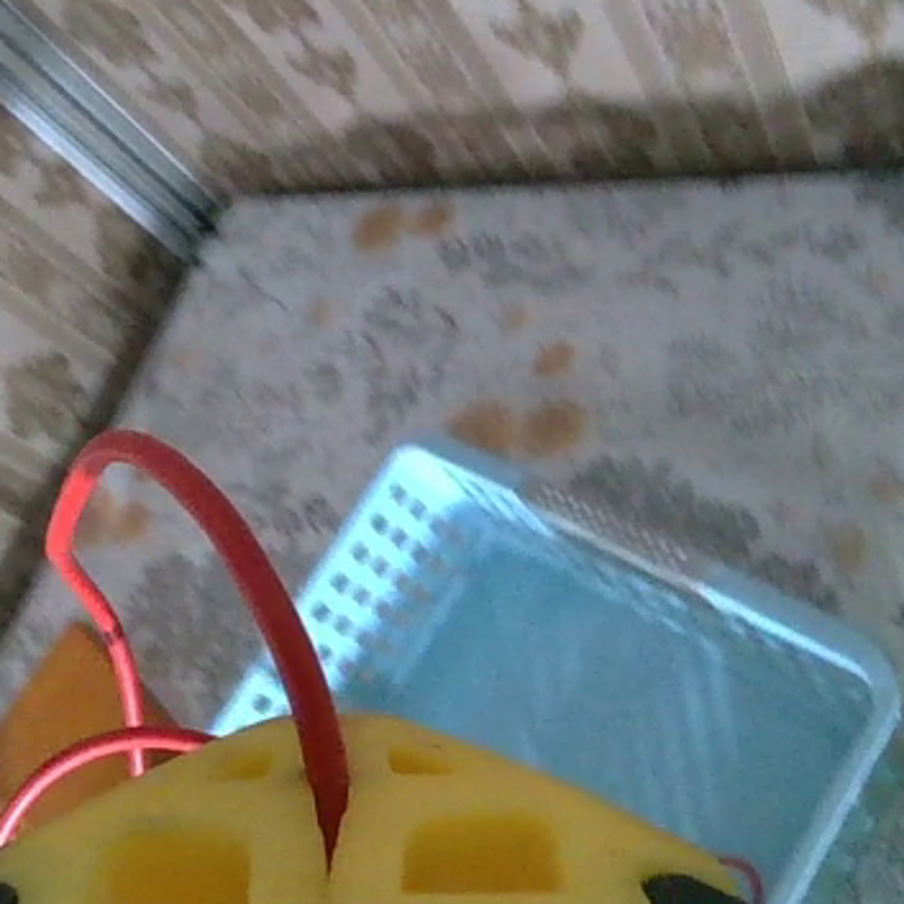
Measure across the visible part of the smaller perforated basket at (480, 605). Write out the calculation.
Real size ≈ 20.8 cm
Edges: (339, 534), (856, 801)
Apparent size = √((856 - 339)² + (801 - 534)²) = 582 px
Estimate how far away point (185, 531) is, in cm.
59.7
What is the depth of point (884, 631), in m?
0.357
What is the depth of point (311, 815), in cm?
7.2
